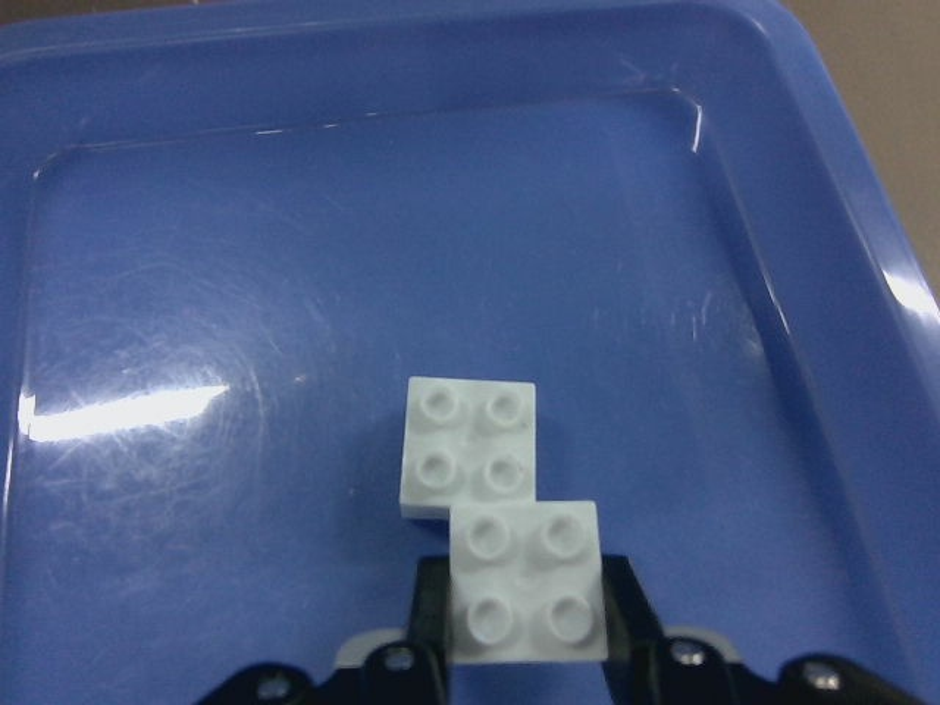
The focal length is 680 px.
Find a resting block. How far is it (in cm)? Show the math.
Location: (467, 453)
Edge pixels: (403, 446), (535, 453)
Apparent span = √((535 - 403)² + (453 - 446)²) = 132 px
Physical span ≈ 3.2 cm
Distance = focal length × physical span / apparent span = 680 × 3.2 / 132 = 16.5 cm
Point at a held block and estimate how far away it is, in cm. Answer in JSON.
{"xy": [525, 579], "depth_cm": 14.4}
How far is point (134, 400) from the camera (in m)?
0.19
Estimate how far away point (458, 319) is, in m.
0.20
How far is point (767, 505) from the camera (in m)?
0.18
